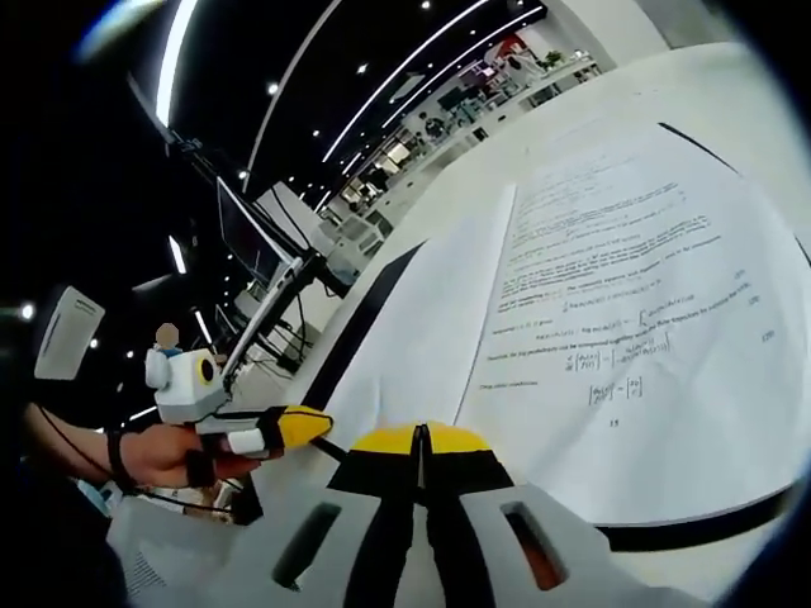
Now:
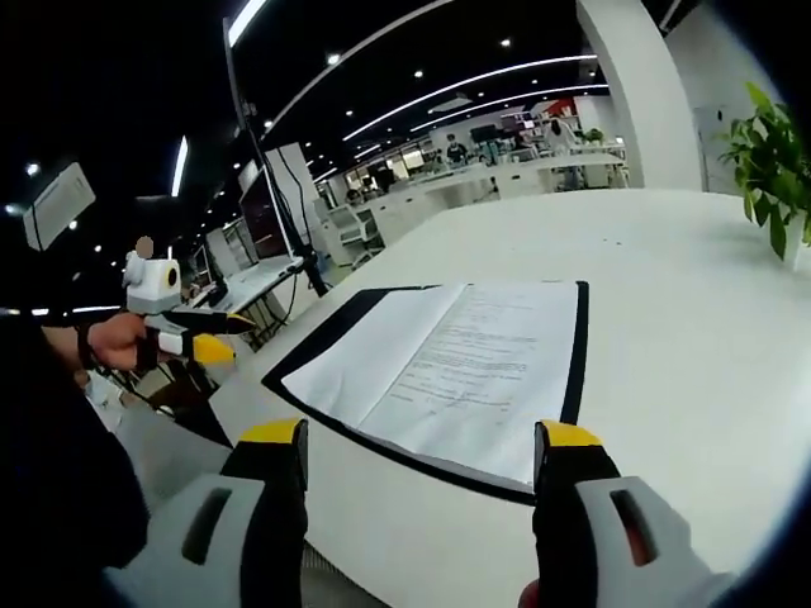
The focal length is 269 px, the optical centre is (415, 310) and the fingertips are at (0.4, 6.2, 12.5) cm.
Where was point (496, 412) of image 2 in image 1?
[741, 314]
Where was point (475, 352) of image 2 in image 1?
[600, 240]
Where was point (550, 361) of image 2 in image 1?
[726, 198]
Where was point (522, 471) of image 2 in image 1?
out of view
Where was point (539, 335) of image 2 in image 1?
[673, 178]
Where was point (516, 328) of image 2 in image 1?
[635, 185]
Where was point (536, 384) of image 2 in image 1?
[751, 230]
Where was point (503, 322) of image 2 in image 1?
[608, 187]
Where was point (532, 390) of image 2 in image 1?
[757, 243]
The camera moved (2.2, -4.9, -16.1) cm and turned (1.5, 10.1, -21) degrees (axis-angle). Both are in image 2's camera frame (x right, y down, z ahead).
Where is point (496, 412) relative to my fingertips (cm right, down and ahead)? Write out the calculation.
Match in image 1: (741, 314)
Lens distortion: too large to triangulate
Depth ≈ 21.6 cm
Right of the camera ≈ 7.0 cm
Down from the camera ≈ 9.0 cm
From the fingertips = (right, down, depth) - fingertips = (7.0, 9.0, 21.6) - (0.4, 6.2, 12.5) = (6.6, 2.8, 9.1) cm
Would closing now pinch that exact spot? no
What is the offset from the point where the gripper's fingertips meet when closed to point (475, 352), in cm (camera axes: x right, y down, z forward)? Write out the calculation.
Match in image 1: (600, 240)
Lens distortion: too large to triangulate
Depth ≈ 29.9 cm
Right of the camera ≈ 6.8 cm
Down from the camera ≈ 4.8 cm
From the fingertips = (right, down, depth) - fingertips = (6.8, 4.8, 29.9) - (0.4, 6.2, 12.5) = (6.4, -1.4, 17.4) cm
Would closing now pinch that exact spot? no
